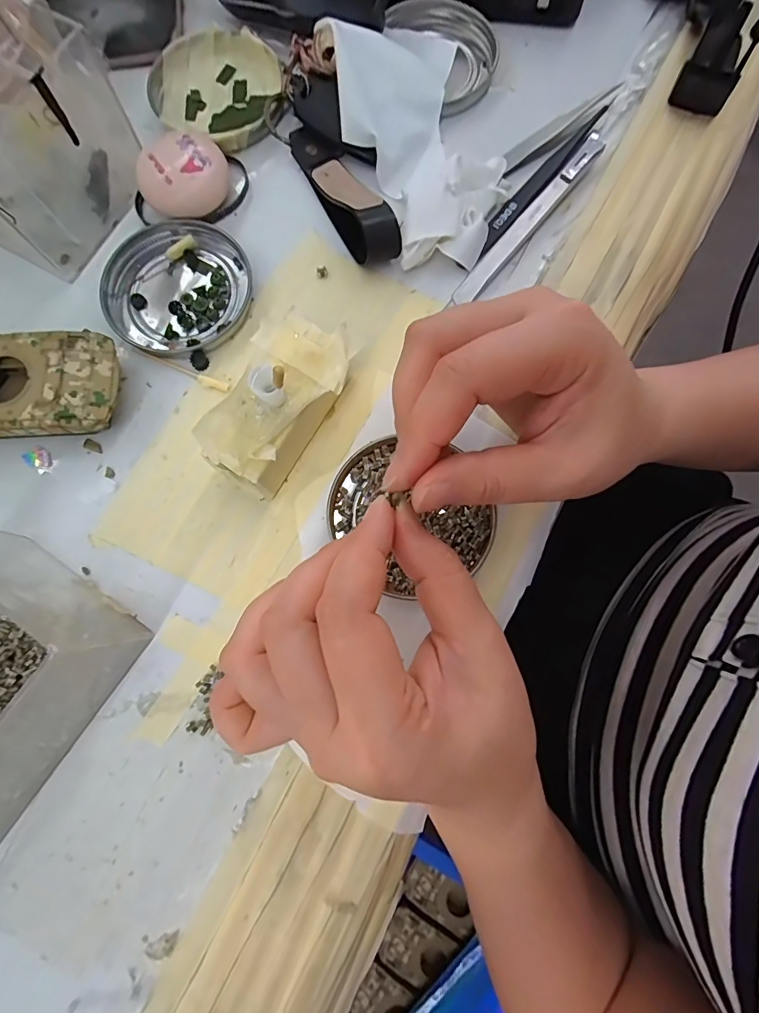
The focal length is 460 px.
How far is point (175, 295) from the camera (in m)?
0.246
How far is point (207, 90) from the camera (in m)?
0.270
